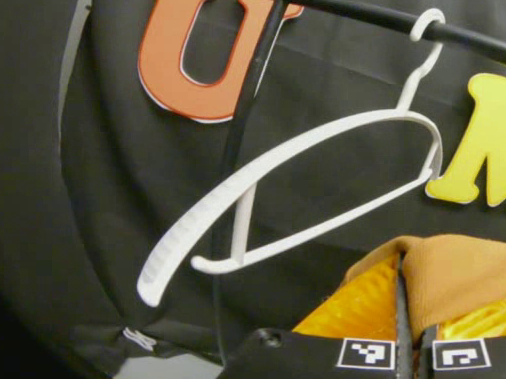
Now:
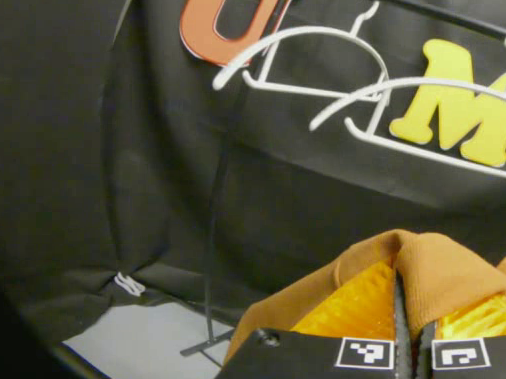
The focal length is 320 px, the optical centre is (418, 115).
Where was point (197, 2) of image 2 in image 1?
[157, 32]
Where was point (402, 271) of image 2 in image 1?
on the gripper
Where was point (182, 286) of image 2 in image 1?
[193, 339]
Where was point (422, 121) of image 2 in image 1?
[467, 177]
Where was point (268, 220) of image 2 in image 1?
[282, 294]
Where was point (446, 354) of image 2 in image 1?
on the gripper
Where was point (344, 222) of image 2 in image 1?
hidden
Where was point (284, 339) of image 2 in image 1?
on the gripper
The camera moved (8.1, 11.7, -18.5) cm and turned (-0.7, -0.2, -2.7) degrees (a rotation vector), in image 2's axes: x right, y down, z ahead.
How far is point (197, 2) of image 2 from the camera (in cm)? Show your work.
Match in image 1: (157, 32)
Lens distortion: too large to triangulate
Estimated depth ≈ 60.1 cm
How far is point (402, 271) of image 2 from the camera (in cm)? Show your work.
Match in image 1: it moves with the camera, so can't triangulate
Estimated depth ≈ 11.4 cm
